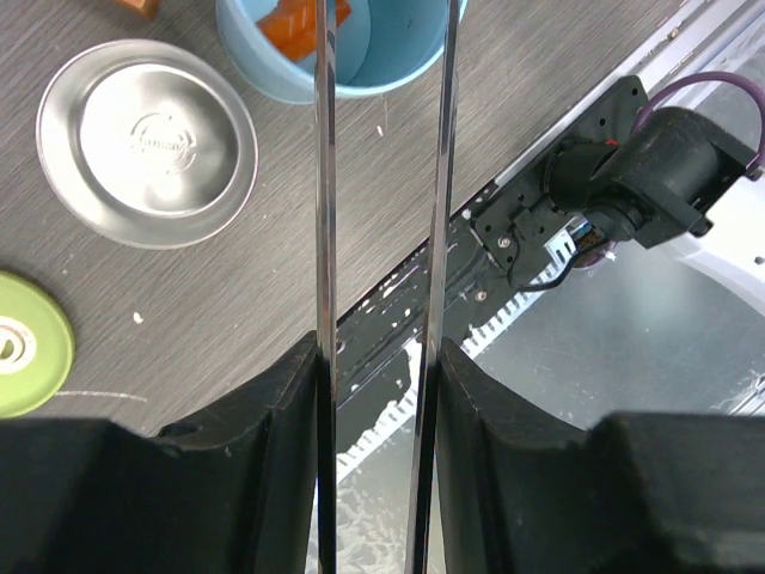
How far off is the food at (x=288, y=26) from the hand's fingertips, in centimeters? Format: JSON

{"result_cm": 24.7}

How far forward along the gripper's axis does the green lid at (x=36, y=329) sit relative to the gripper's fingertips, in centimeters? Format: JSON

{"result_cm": 10.1}

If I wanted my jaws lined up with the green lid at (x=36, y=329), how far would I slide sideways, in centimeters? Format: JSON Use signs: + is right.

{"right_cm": -24.0}

